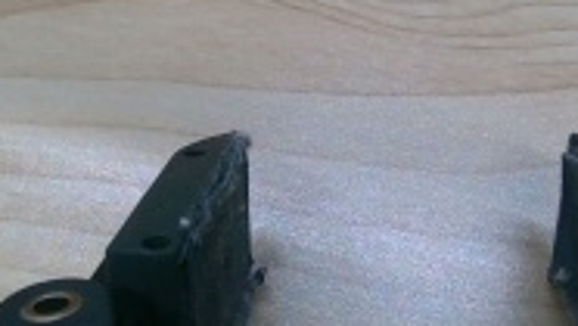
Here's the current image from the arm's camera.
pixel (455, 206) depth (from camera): 112 mm
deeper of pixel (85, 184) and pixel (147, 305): Pixel (85, 184)
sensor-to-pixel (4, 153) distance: 124 mm
